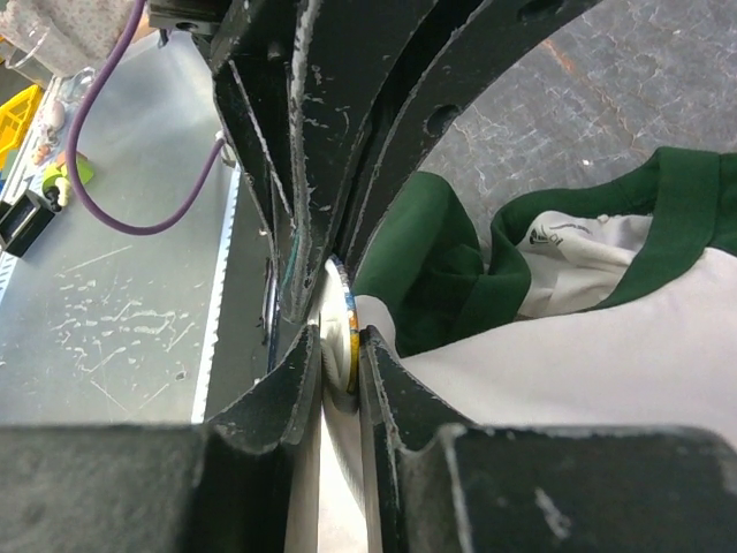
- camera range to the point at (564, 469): 0.03 metres.
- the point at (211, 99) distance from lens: 0.55 metres.
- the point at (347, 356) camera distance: 0.13 metres.
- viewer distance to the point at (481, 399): 0.20 metres.
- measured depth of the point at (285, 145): 0.14 metres.
